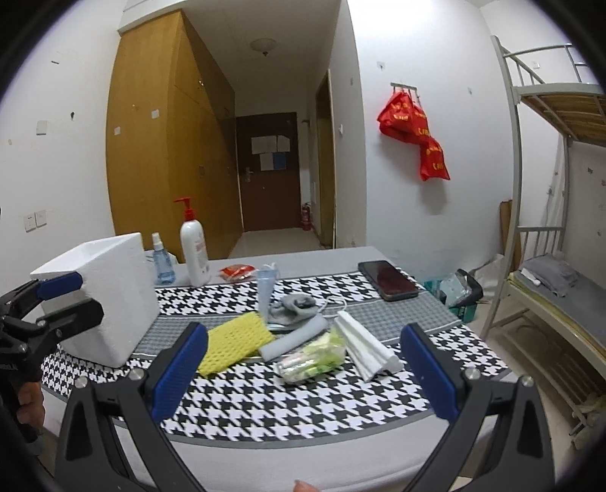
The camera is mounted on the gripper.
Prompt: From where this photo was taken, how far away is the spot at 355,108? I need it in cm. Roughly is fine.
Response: ~131 cm

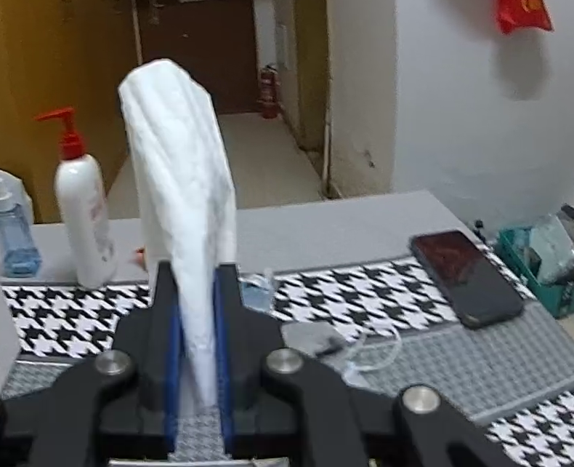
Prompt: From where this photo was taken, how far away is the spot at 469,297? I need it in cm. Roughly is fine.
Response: ~43 cm

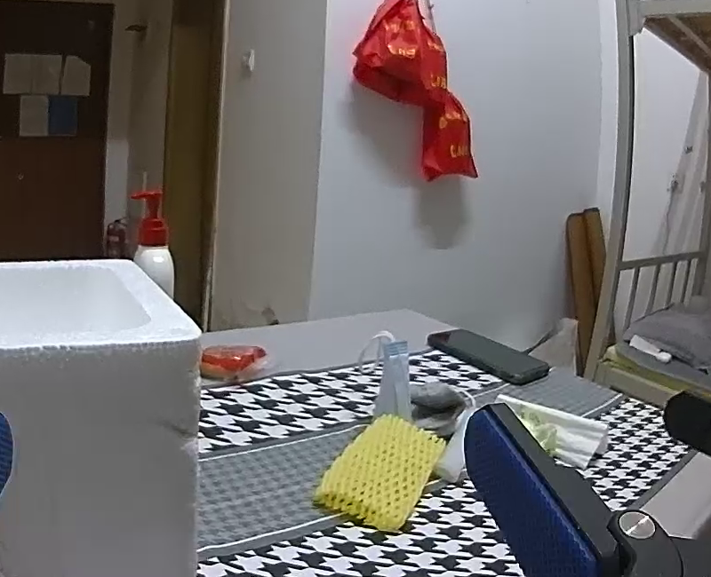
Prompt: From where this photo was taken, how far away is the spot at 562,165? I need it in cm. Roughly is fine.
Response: ~231 cm

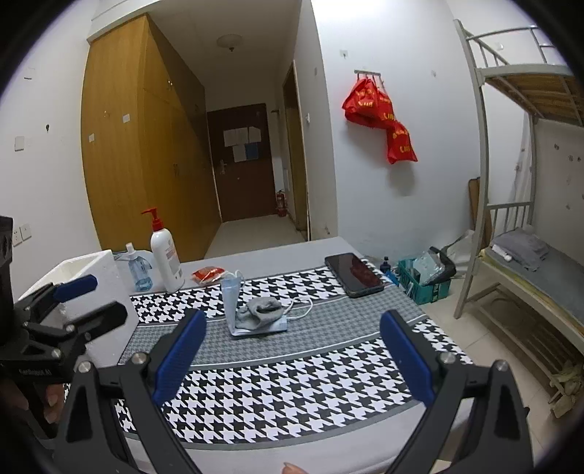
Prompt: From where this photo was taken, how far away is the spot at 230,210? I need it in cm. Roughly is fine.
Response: ~392 cm

